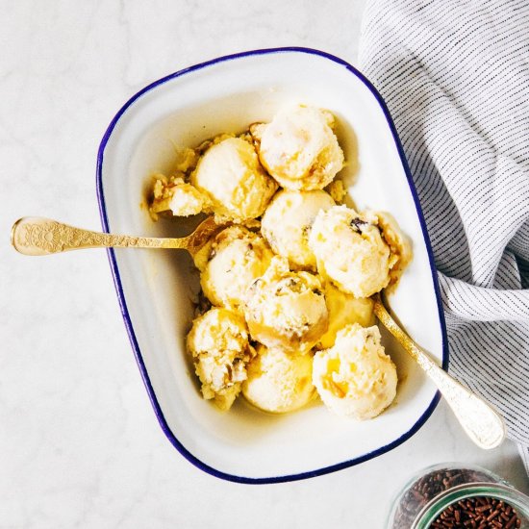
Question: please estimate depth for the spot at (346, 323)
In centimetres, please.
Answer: It's about 60.5 centimetres away.

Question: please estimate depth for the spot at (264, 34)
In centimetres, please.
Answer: It's about 65.6 centimetres away.

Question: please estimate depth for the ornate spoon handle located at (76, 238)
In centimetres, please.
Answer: It's about 56.3 centimetres away.

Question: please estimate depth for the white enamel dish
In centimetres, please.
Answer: It's about 61.7 centimetres away.

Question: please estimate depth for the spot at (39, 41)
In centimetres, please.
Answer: It's about 65.5 centimetres away.

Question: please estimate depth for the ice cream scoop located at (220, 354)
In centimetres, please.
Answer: It's about 59.2 centimetres away.

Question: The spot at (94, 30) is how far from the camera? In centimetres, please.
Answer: Close to 65.4 centimetres.

